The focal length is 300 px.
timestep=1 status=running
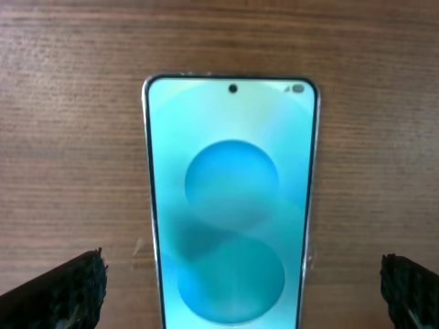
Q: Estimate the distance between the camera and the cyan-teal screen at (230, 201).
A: 13.1 cm
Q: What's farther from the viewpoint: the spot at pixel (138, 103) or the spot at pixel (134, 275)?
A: the spot at pixel (134, 275)
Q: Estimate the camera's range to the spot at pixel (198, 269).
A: 14.1 cm
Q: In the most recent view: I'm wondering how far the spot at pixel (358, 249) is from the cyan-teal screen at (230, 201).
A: 7.6 cm
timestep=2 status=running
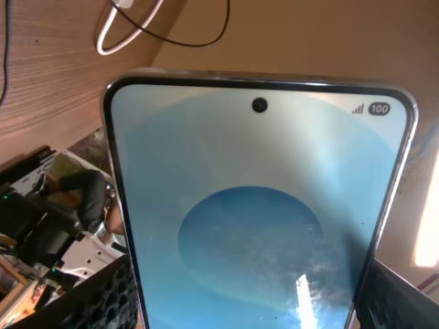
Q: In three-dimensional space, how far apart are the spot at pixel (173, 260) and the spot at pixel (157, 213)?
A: 1.7 cm
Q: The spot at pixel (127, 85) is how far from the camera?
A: 7.1 cm
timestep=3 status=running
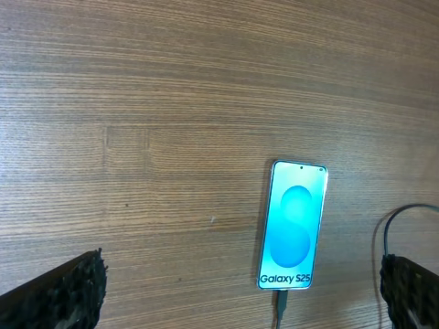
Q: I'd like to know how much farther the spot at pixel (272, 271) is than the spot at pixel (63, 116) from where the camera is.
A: 5.3 cm
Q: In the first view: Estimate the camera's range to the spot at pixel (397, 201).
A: 14.1 cm
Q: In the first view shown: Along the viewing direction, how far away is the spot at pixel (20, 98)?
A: 12.8 cm
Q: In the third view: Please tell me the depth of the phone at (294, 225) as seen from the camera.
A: 33.0 cm
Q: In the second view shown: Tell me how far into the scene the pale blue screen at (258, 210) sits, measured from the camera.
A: 8.0 cm
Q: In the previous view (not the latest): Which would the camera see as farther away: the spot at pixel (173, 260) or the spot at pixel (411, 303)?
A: the spot at pixel (173, 260)
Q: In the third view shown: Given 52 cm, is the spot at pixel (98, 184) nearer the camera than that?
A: yep
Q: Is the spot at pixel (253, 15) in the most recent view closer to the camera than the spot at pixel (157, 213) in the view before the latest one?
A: nope
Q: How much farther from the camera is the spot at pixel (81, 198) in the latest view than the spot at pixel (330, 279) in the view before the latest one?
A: 19.6 cm
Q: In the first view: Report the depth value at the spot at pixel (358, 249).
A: 14.8 cm
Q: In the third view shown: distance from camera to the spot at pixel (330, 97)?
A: 34.2 cm
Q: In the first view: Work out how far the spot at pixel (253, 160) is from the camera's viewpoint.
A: 12.5 cm
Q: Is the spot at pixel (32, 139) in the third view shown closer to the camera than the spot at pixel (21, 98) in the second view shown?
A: yep
